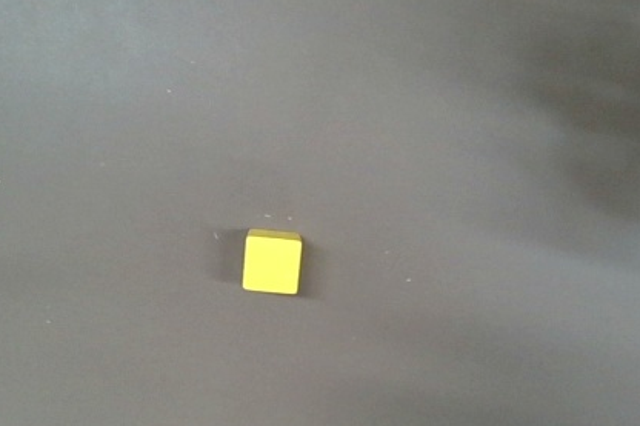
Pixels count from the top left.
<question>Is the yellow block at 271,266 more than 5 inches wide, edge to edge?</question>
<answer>No.</answer>
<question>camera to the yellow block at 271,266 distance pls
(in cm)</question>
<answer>About 53.9 centimetres.</answer>
